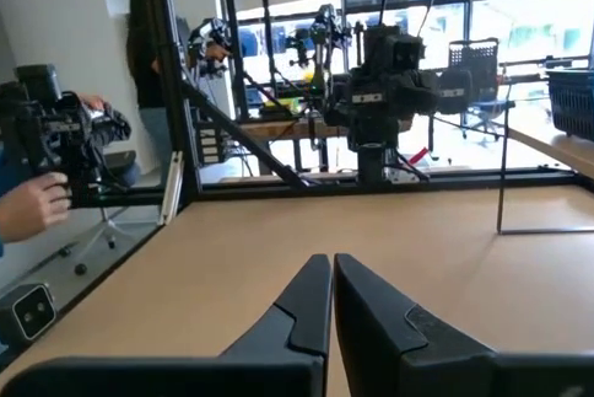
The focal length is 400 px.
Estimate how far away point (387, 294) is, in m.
0.080
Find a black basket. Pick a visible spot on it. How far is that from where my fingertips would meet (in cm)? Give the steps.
Where the fingertips would meet: pixel (341, 279), depth ≈ 10.9 cm
Black basket: pixel (571, 97), depth ≈ 39.6 cm
Ahead = object depth - fingertip depth = 39.6 - 10.9 = 28.7 cm
Right of the fingertips ≈ 25.9 cm
Down from the fingertips ≈ -13.3 cm
Distance = √(ahead² + right² + down²) = √(28.7² + 25.9² + (-13.3)²) = 40.9 cm
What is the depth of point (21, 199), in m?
0.495
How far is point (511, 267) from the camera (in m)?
0.452
